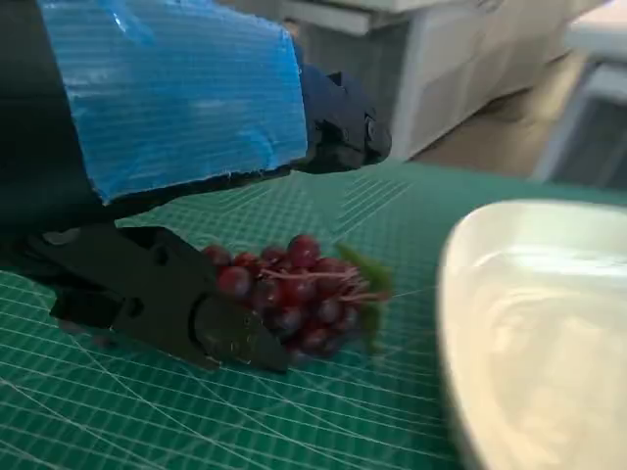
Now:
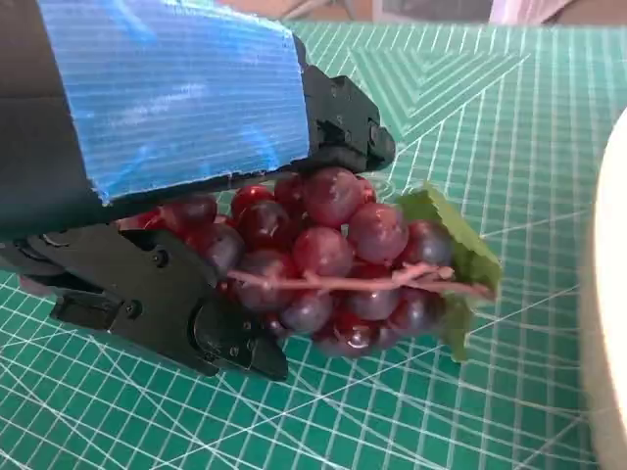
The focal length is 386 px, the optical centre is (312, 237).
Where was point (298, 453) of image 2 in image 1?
[275, 438]
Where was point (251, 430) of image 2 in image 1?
[241, 426]
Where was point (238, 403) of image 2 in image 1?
[229, 409]
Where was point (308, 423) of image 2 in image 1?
[280, 418]
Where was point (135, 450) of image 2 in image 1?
[152, 446]
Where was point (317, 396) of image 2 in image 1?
[286, 401]
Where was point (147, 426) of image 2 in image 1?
[160, 429]
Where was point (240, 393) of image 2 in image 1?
[230, 402]
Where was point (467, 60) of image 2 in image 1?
[374, 182]
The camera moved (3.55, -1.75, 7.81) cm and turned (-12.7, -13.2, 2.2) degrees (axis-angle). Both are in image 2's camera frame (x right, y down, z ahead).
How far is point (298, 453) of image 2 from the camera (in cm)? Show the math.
In image 1: (275, 438)
Lens distortion: small
Corrected for the turn = (275, 438) rotated by (12.7, 13.2, -2.2) degrees = (370, 339)
Disparity in y = 339 - 453 = -114 px
Pixels from centre = 339 - 237 = 102 px
Depth = (focal length × move down - pixels from centre × move ahead) / disparity = (386 × (-1.75) - 102 × 7.81) / (-114) = (-675.5 - 796.62) / (-114) = -1472.12 / (-114) = 12.9 cm
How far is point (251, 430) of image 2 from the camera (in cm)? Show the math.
In image 1: (241, 426)
Lens distortion: small
Corrected for the turn = (241, 426) rotated by (12.7, 13.2, -2.2) degrees = (338, 328)
Disparity in y = 328 - 430 = -102 px
Pixels from centre = 328 - 237 = 91 px
Depth = (focal length × move down - pixels from centre × move ahead) / disparity = (386 × (-1.75) - 91 × 7.81) / (-102) = (-675.5 - 710.71) / (-102) = -1386.21 / (-102) = 13.6 cm
